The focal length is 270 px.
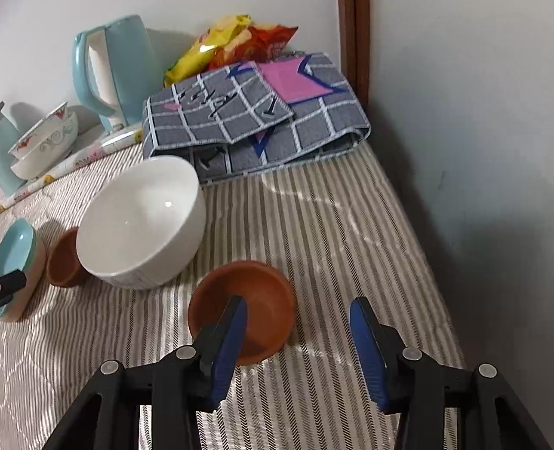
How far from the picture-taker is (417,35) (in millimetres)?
264

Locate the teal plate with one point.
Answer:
(9, 253)

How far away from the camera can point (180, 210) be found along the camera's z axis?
0.223m

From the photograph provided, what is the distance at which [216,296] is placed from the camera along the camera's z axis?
7.06 inches

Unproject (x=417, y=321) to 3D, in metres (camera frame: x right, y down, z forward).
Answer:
(0.101, 0.070, 0.164)

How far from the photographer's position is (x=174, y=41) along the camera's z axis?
41.3 cm

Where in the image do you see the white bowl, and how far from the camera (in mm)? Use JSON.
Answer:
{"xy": [143, 222], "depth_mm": 234}

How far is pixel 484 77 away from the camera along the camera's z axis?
0.584ft

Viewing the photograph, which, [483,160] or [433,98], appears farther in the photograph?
[433,98]

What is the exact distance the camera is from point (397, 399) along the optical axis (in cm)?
5.7

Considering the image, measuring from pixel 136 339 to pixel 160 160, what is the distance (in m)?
0.159

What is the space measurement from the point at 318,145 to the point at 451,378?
23.6 cm

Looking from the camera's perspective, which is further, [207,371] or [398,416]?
[398,416]

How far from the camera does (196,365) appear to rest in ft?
0.233

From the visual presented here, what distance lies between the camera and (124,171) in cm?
22.5

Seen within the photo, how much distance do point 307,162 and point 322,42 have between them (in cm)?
37.3

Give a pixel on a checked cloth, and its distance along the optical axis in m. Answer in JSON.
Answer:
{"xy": [259, 114], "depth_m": 0.288}

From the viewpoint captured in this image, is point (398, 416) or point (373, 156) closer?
point (398, 416)

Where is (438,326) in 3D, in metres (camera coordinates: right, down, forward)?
(0.119, 0.075, 0.159)

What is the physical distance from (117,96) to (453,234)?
1.827 feet
